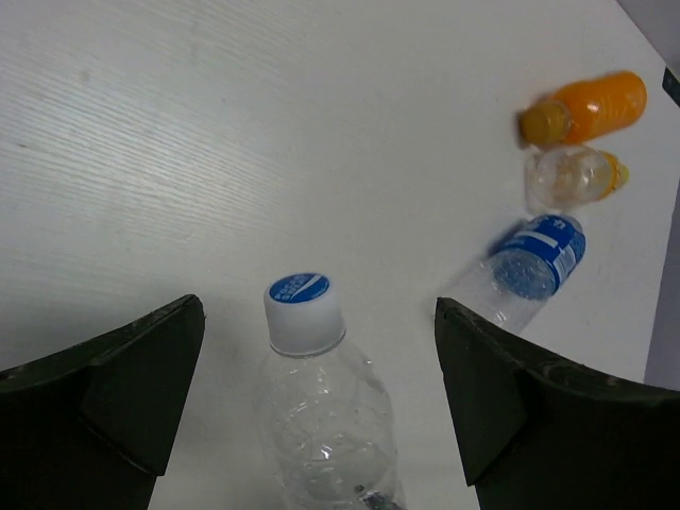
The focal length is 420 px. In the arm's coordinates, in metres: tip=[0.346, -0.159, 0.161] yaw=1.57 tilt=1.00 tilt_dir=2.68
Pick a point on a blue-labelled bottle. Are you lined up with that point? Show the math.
Blue-labelled bottle: at (506, 287)
Where the gripper would land if lowered vertically: (199, 278)
Error right in the image: about 0.298 m
Error up in the image: about -0.021 m
Image right, in the arm's axes = (cos(yaw), sin(yaw)) = (cos(1.57), sin(1.57)) = (0.001, 1.000)
Image up, in the arm's axes = (-sin(yaw), cos(yaw)) = (-1.000, 0.001)
Move = error right * image right + error up * image up = 0.298 * (0.001, 1.000) + (-0.021) * (-1.000, 0.001) = (0.021, 0.298) m
New position = tip + move = (0.346, -0.159) + (0.021, 0.298) = (0.367, 0.139) m
Length of the move = sqrt(0.021^2 + 0.298^2) = 0.299 m
Lined up (within 0.02 m)? 0.299 >= 0.02, so no
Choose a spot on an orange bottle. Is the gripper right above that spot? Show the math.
Orange bottle: at (584, 111)
Where the gripper would land if lowered vertically: (199, 278)
Error right in the image: about 0.350 m
Error up in the image: about 0.151 m
Image right, in the arm's axes = (cos(yaw), sin(yaw)) = (cos(1.57), sin(1.57)) = (0.001, 1.000)
Image up, in the arm's axes = (-sin(yaw), cos(yaw)) = (-1.000, 0.001)
Move = error right * image right + error up * image up = 0.350 * (0.001, 1.000) + 0.151 * (-1.000, 0.001) = (-0.151, 0.350) m
New position = tip + move = (0.346, -0.159) + (-0.151, 0.350) = (0.195, 0.191) m
Length of the move = sqrt((-0.151)^2 + 0.350^2) = 0.381 m
Lined up (within 0.02 m)? 0.381 >= 0.02, so no
